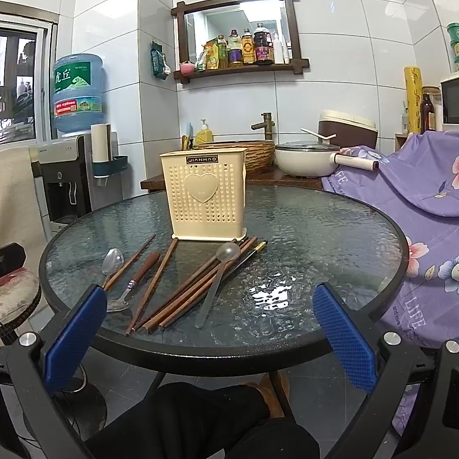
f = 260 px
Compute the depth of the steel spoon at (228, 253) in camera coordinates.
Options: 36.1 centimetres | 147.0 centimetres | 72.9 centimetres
36.1 centimetres
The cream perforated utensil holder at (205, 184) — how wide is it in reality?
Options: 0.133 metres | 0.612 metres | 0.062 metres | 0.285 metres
0.133 metres
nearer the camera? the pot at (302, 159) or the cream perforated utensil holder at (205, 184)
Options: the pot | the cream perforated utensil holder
the cream perforated utensil holder
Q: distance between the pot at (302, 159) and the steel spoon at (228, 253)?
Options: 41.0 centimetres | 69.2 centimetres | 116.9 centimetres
69.2 centimetres
